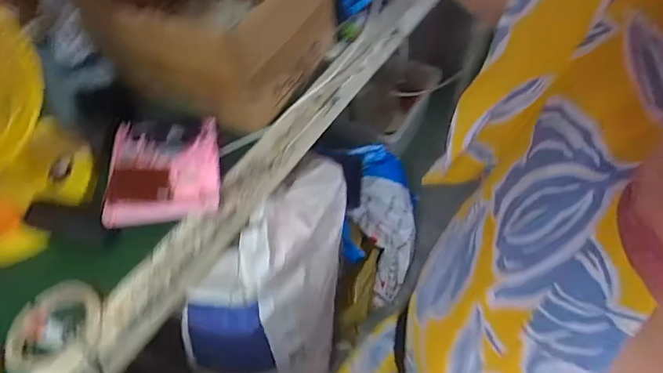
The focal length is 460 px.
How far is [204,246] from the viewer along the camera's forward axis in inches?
22.07

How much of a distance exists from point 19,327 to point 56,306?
0.039 metres

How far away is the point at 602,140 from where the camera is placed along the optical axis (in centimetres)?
20.8

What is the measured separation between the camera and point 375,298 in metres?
1.138

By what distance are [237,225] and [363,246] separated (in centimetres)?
62.8

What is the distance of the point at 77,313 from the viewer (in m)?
0.509

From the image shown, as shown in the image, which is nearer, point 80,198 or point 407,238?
point 80,198

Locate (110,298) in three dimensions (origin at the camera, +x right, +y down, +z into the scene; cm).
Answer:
(-24.9, 12.7, 51.3)

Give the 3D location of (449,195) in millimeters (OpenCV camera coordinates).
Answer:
(350, 27, 1351)

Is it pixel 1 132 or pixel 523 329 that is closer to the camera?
pixel 523 329

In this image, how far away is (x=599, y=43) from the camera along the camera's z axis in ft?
0.678

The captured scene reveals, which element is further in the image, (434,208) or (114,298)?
(434,208)

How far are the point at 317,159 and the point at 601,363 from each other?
564 mm

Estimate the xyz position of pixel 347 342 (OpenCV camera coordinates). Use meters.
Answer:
(0.040, 0.384, 1.124)

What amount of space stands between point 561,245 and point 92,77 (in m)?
0.797

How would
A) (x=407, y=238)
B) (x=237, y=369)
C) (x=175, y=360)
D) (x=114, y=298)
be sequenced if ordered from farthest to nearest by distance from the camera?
(x=407, y=238)
(x=175, y=360)
(x=237, y=369)
(x=114, y=298)

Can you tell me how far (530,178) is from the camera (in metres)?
0.235

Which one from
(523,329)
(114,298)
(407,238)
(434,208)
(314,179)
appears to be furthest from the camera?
(434,208)

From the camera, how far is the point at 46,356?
0.480m

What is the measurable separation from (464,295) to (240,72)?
418 millimetres

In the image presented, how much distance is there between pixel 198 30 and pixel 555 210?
45.2 centimetres

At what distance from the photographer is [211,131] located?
64.5 cm

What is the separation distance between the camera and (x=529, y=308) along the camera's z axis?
0.769ft
